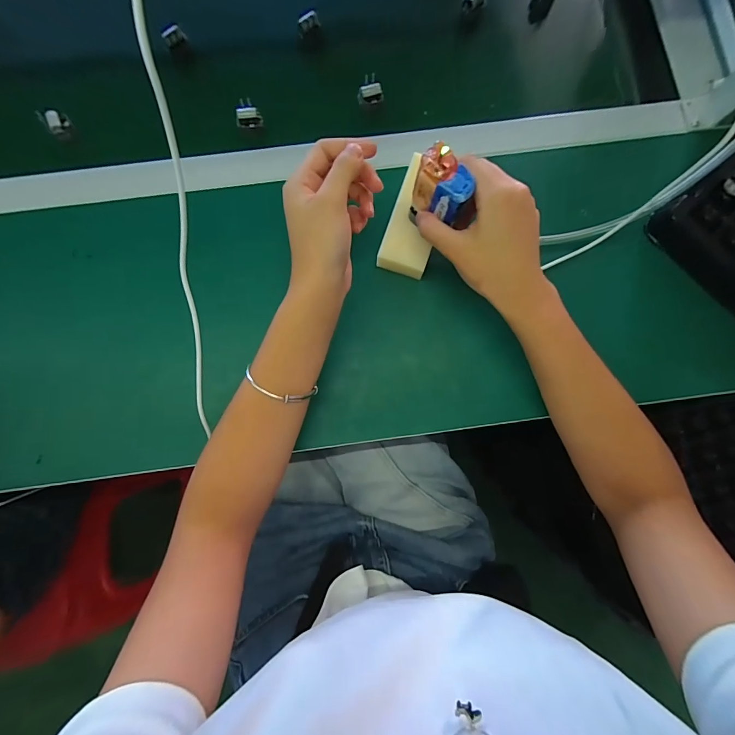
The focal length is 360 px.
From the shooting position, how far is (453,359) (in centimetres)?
37.4

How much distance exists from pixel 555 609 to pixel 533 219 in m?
0.898

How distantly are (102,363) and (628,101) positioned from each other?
3.010 ft

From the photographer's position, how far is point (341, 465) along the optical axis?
470mm

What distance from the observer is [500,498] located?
935mm

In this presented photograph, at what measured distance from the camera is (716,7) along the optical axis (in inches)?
17.78

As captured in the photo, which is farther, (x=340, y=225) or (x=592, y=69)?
(x=592, y=69)

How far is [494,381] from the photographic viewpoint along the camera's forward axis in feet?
1.206

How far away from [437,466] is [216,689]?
1.004ft

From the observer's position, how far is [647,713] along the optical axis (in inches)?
7.01

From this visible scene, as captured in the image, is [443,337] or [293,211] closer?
[293,211]

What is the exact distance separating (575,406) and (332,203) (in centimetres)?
27.4

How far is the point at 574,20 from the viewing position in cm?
45.9

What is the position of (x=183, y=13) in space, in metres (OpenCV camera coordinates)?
(-0.220, -0.423, 0.431)

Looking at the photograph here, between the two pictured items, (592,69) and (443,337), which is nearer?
(443,337)

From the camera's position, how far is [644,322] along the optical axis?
0.413 metres

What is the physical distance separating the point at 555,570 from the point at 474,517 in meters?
0.522

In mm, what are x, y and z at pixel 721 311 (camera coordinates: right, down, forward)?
(379, -60, 385)

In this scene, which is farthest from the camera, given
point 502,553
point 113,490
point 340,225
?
point 502,553

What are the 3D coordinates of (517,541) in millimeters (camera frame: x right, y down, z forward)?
(376, 436, 900)

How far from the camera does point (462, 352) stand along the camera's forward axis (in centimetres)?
37.3

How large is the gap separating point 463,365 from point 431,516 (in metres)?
0.213

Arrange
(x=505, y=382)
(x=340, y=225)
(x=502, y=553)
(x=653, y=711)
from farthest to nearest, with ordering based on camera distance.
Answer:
(x=502, y=553) → (x=505, y=382) → (x=340, y=225) → (x=653, y=711)
